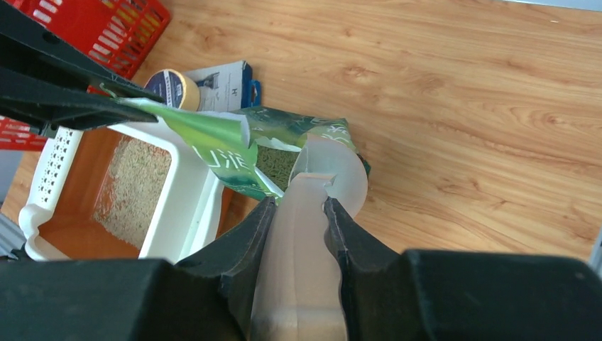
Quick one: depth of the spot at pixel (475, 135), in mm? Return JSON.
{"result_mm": 422}

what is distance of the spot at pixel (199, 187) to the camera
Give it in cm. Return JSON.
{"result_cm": 42.1}

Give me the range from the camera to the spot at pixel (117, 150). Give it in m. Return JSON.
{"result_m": 0.642}

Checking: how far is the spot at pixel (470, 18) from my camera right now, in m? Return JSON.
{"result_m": 0.447}

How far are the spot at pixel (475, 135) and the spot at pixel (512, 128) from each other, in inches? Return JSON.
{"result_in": 1.8}

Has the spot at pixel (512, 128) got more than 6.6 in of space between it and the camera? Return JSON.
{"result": true}

